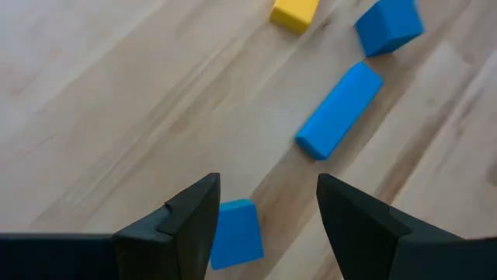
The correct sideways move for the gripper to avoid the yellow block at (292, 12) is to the left.
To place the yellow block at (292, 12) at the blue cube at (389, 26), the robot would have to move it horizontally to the right in the image.
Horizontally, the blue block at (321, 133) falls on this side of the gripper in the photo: right
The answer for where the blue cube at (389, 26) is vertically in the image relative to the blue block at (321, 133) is up.
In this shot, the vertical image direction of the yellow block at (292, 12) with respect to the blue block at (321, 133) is up.
